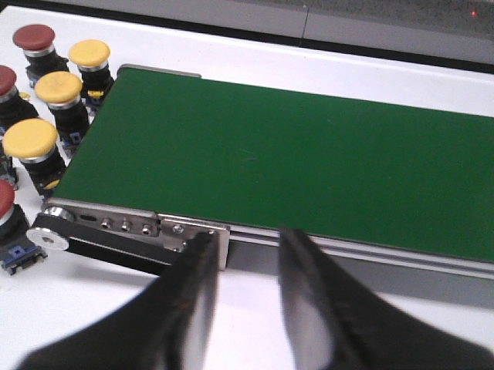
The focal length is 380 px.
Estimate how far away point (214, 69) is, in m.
0.48
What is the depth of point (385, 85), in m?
0.48
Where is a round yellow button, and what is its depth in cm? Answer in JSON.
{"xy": [88, 53], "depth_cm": 36.5}
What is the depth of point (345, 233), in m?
0.26
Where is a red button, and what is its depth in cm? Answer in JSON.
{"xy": [33, 38], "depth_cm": 36.7}
